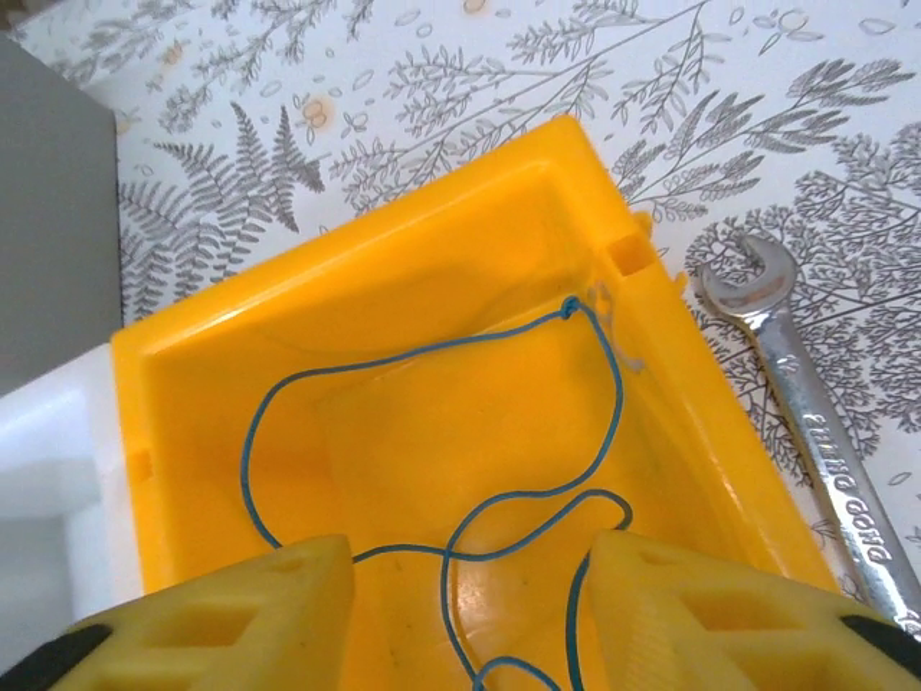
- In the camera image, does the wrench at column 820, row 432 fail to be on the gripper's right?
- No.
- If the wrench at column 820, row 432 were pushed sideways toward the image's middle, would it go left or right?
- Left.
